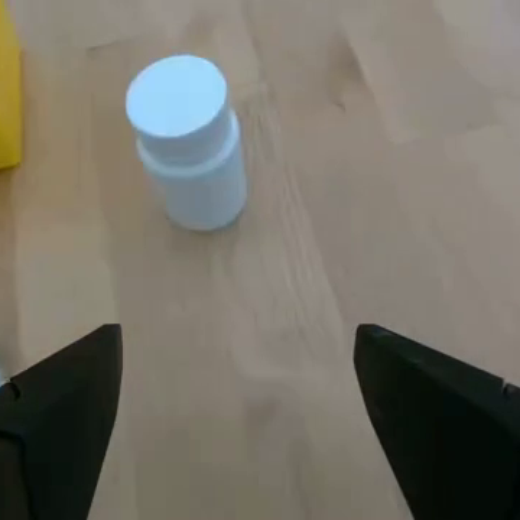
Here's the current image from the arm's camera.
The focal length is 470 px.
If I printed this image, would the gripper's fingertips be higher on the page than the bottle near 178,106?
No.
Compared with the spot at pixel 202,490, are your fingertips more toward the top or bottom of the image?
The fingertips are nearer the top of the image than the spot at pixel 202,490.
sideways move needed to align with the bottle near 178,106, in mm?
Maybe 15 mm to the left.
